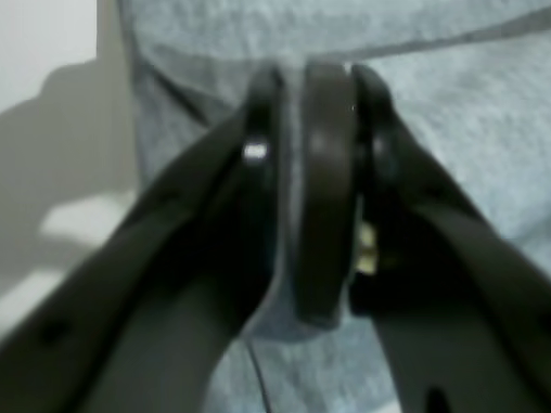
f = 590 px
What is the depth value of the point at (254, 42)?
Answer: 18.2 centimeters
What depth would a depth sensor at the camera report for the point at (380, 54)?
Answer: 19.8 centimeters
The point at (184, 90) to the point at (254, 42), how far?
Answer: 2.7 centimeters
Calculate the distance from the point at (380, 54) to the point at (0, 230).
Answer: 13.1 centimeters
Tell me the distance between the camera and the point at (322, 29).
Answer: 19.0 centimeters
Give an estimate of the distance between the point at (443, 88) and the point at (15, 185).
Answer: 13.7 centimeters
What's the z-distance of the point at (184, 90) from the camera?
Answer: 17.6 centimeters
